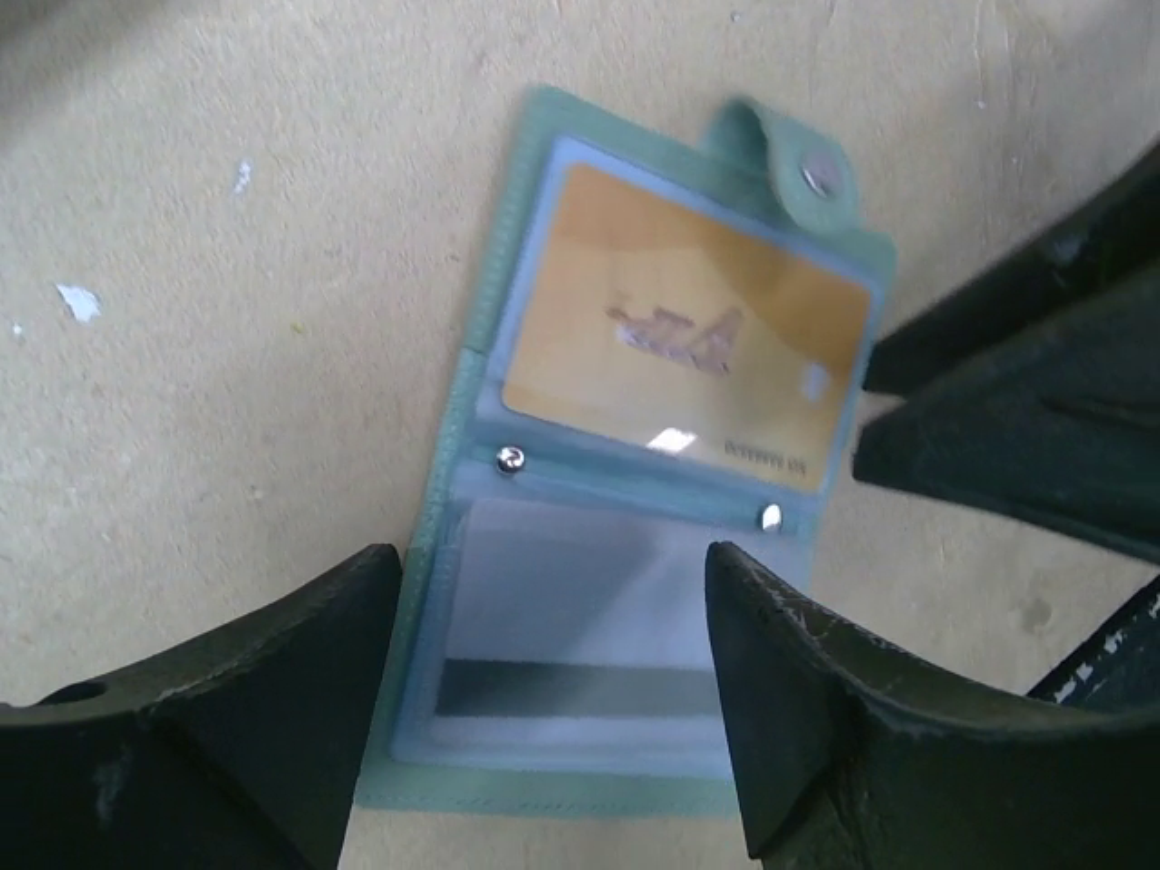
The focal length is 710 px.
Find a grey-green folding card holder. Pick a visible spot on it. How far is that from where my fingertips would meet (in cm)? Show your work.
Where the fingertips would meet: at (549, 560), depth ≈ 14.8 cm
Grey-green folding card holder: at (675, 318), depth ≈ 16.5 cm
Ahead = object depth - fingertip depth = 16.5 - 14.8 = 1.7 cm
Right of the fingertips ≈ 2.8 cm
Down from the fingertips ≈ -5.4 cm
Total distance = √(ahead² + right² + down²) = √(1.7² + 2.8² + (-5.4)²) = 6.3 cm
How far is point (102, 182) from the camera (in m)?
0.12
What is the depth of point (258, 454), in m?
0.14
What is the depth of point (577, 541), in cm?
16.4
